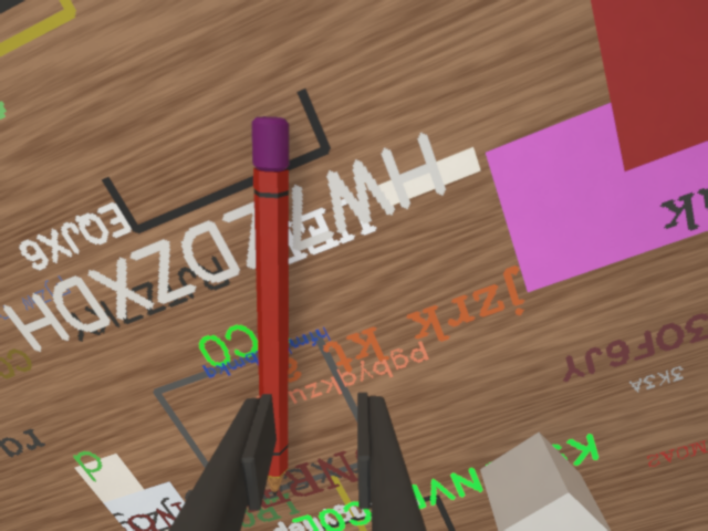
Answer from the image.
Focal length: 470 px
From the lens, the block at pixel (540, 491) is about 0.12 m away.
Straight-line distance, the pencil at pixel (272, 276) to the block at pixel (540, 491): 0.09 m.
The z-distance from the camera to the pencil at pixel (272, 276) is 0.11 m.
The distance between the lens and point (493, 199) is 0.11 m.
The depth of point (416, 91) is 0.10 m.
